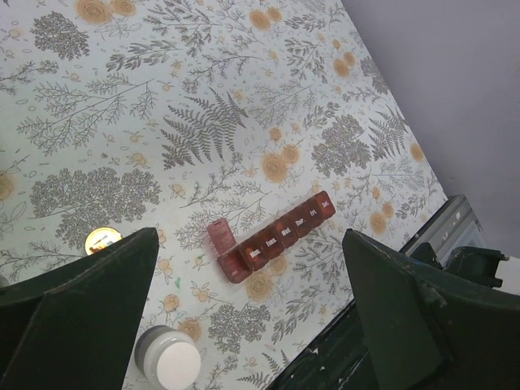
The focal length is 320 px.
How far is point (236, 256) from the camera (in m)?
0.393
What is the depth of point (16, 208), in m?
0.313
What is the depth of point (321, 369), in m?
0.435
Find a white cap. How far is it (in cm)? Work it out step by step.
Position in the image: (179, 361)
Opposite edges: (157, 365), (200, 365)
Size in pixels = 200 − 157 = 43 px
Real size ≈ 3.7 cm
Depth = focal length × real size / size in pixels = 320 × 3.7 / 43 = 27.5 cm
